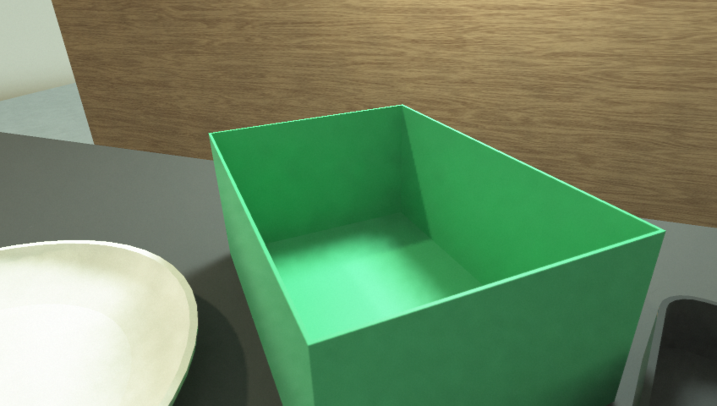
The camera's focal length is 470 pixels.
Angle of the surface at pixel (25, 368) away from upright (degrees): 90
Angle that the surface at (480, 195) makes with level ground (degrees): 90
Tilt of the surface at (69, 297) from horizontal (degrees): 21
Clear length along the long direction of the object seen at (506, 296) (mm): 229
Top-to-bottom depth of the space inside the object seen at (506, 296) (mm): 99
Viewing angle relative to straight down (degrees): 63
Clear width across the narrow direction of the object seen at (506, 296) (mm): 153
